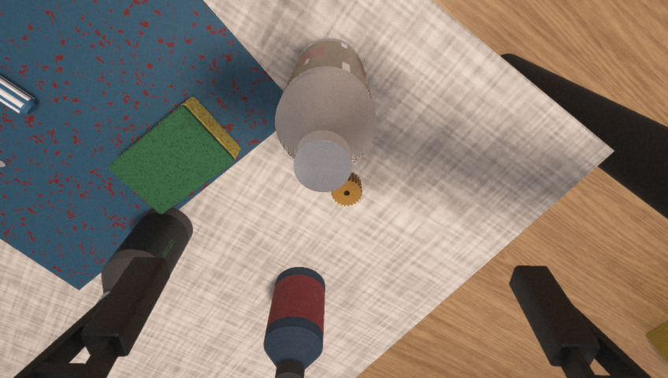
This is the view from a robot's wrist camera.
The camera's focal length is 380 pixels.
What's the range from the camera to the sponge at column 176, row 157? Around 0.379 meters
I want the one farther from the camera, the bottle at column 326, row 113 or the gear at column 348, row 191. The gear
Looking at this photo, what's the depth of the surface at column 1, row 342? Around 0.570 meters
